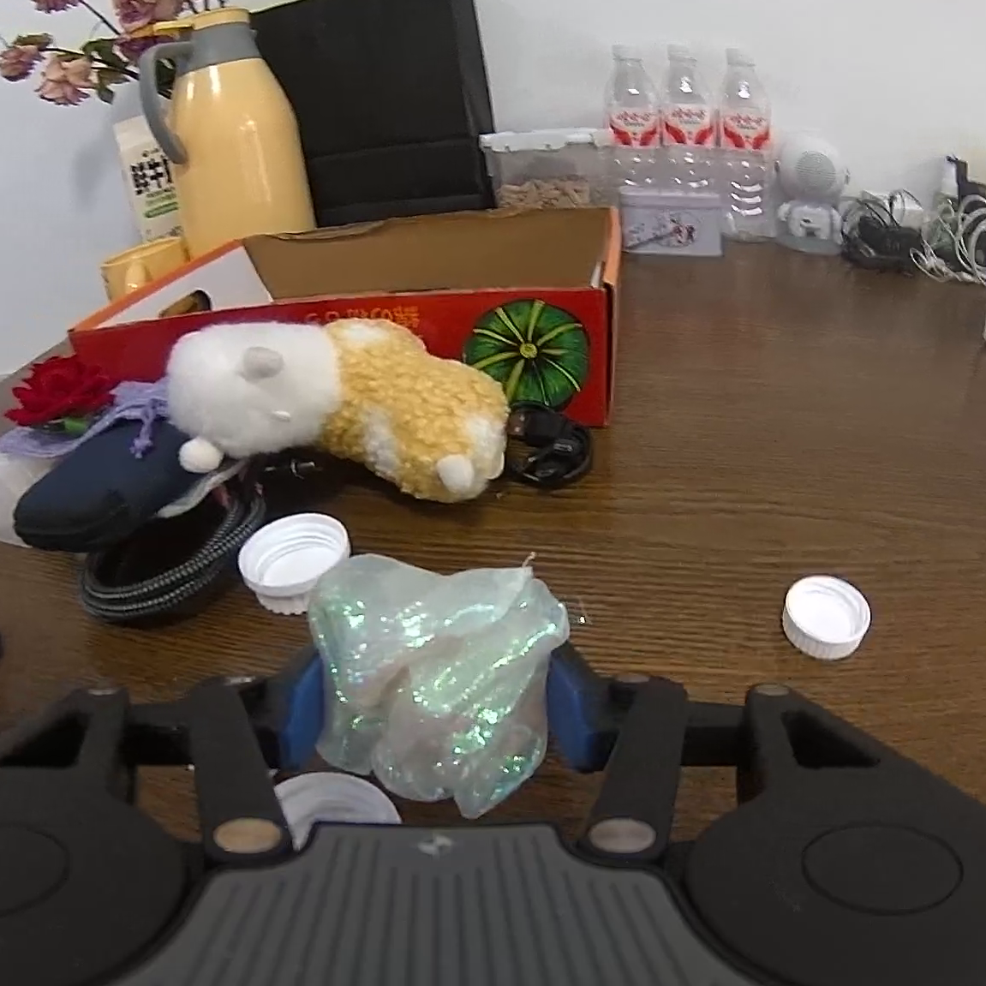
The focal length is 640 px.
Operator: Measuring x from the photo's centre, increasing to the left, is the fuzzy white-and-yellow plush toy's horizontal error negative or positive?
Robot: positive
Operator: If the upturned white ribbed cap located at 293,556 had been mistakenly moved to exactly where the dark blue zip pouch is, which way would it need to go back in the image, right or left?
Robot: right
Operator: After mirroring the image horizontally, which of the two has the smaller x coordinate, the upturned white ribbed cap located at 293,556 or the dark blue zip pouch?
Robot: the upturned white ribbed cap
Operator: To centre the fuzzy white-and-yellow plush toy by extending the frame, which side should I extend, right or left?
Robot: left
